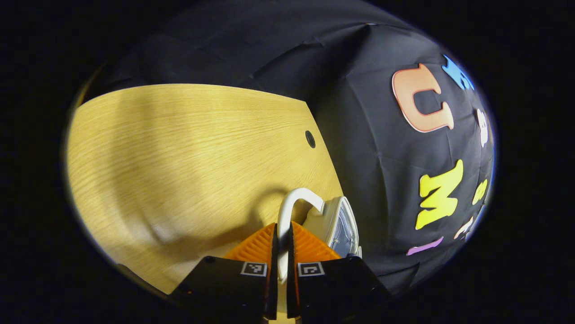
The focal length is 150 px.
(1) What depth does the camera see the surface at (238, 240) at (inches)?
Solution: The surface at (238, 240) sits 4.6 in from the camera.
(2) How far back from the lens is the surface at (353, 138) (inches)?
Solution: The surface at (353, 138) has a depth from the camera of 16.8 in.
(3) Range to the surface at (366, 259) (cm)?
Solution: In this image, the depth of the surface at (366, 259) is roughly 58.3 cm.
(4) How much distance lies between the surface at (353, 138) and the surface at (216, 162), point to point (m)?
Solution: A straight line from the surface at (353, 138) to the surface at (216, 162) would be 0.425 m long.
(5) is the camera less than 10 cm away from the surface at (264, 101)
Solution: no
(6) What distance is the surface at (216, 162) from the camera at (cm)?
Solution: Looking through the camera, the surface at (216, 162) is about 12.7 cm away.
